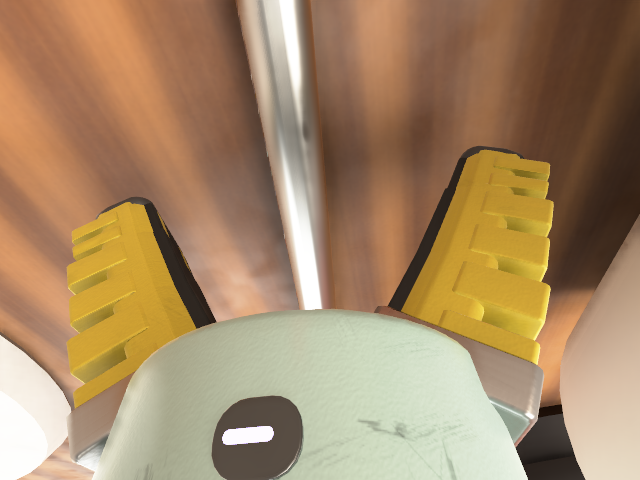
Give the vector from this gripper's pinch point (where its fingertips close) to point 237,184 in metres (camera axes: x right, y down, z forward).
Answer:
(-0.034, -0.017, 0.037)

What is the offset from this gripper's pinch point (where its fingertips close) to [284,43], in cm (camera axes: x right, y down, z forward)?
(-0.6, -4.9, -1.9)

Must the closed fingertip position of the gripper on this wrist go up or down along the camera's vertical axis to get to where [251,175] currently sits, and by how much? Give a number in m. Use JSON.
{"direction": "up", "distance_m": 0.020}

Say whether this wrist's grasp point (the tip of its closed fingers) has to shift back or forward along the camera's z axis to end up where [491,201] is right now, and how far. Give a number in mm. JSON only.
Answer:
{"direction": "back", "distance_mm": 35}

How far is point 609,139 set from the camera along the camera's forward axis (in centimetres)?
15.2

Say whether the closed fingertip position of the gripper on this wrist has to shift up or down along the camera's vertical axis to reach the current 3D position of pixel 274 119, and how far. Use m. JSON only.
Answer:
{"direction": "up", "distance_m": 0.032}

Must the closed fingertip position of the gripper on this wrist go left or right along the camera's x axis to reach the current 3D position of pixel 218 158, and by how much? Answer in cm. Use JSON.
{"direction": "left", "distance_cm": 4.0}

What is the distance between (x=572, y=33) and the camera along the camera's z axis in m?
0.122

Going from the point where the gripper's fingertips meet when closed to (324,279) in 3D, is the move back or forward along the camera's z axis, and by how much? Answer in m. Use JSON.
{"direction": "forward", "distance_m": 0.053}

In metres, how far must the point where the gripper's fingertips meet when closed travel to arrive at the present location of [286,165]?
0.022

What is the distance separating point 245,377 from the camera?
0.040m

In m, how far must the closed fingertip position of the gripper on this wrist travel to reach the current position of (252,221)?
0.060

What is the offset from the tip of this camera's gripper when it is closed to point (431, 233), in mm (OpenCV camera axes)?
(31, 7, -36)

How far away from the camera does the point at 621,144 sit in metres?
0.154

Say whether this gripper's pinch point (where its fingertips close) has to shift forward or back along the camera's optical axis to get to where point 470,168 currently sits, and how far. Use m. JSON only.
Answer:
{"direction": "back", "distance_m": 0.021}

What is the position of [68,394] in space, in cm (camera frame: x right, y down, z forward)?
(-20.7, 12.7, 27.7)

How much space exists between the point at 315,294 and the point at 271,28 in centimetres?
12.1

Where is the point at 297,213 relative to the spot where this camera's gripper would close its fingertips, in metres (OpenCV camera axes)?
(-0.005, -0.002, 0.023)
